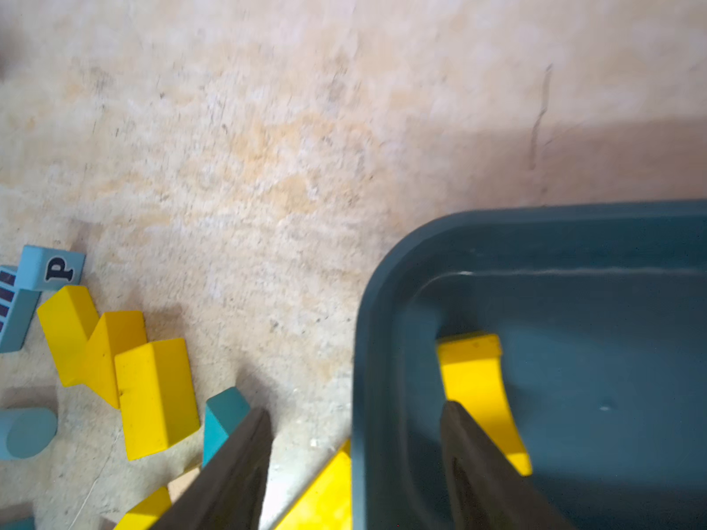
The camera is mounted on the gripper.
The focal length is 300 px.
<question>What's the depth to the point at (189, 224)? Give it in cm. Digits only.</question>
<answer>22.2</answer>
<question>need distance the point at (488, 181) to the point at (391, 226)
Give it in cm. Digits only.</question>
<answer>6.6</answer>
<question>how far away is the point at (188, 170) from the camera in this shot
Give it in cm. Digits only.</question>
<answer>22.8</answer>
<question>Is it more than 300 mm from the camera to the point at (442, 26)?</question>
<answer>No.</answer>
